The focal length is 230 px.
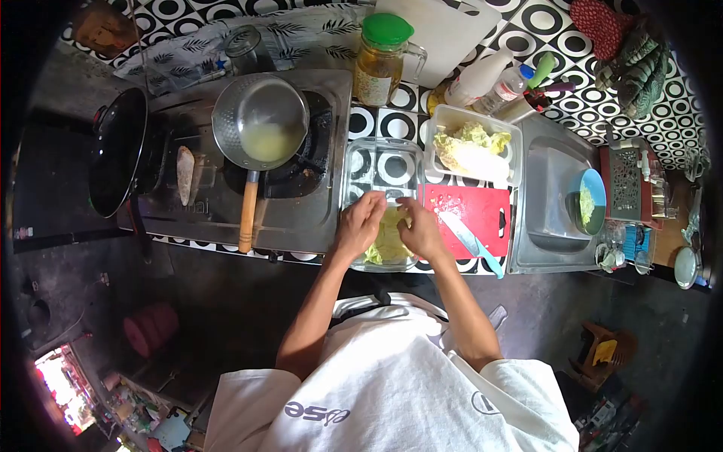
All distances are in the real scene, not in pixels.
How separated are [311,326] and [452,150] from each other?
0.398 m

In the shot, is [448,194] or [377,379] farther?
[448,194]

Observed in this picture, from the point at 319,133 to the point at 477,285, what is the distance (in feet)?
4.760

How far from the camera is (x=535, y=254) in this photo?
1.861 ft

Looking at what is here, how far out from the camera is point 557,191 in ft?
1.692

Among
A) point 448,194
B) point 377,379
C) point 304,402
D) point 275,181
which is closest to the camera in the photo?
point 304,402

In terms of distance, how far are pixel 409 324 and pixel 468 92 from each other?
492 mm

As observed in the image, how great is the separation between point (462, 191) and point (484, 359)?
1.278ft

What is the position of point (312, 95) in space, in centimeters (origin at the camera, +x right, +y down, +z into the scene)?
(-9.7, -25.3, 39.0)

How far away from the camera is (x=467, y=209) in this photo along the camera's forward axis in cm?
53.8

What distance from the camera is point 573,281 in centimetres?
143.8

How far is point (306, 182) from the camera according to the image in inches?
16.01

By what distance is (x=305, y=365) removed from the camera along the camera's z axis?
0.335 meters

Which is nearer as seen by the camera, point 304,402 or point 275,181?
point 304,402

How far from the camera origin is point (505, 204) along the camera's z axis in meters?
0.546

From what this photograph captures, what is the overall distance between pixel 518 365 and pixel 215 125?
637 mm

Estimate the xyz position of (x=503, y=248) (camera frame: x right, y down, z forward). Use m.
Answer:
(0.389, 0.060, 0.554)

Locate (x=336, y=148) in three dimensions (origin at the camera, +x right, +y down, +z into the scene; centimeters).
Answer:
(-4.9, -14.5, 41.0)

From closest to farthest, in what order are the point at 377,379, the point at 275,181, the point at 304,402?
1. the point at 304,402
2. the point at 377,379
3. the point at 275,181

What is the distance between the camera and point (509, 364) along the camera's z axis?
10.54 inches

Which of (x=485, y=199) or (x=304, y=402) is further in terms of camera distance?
(x=485, y=199)

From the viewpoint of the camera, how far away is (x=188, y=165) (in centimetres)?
37.0

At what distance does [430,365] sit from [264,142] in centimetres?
47.0
